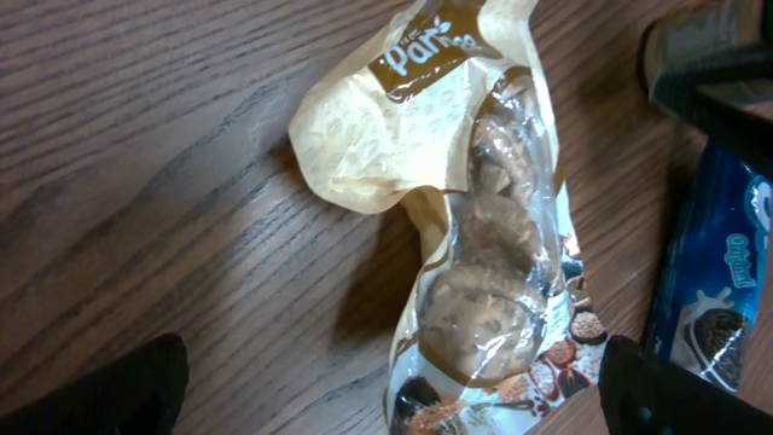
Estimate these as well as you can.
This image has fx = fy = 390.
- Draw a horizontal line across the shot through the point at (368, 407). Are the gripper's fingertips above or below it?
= above
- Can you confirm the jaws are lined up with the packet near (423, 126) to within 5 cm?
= yes
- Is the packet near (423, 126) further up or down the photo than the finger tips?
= up
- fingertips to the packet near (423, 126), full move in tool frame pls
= 1.5 cm to the right, 3.7 cm up, 8.4 cm forward
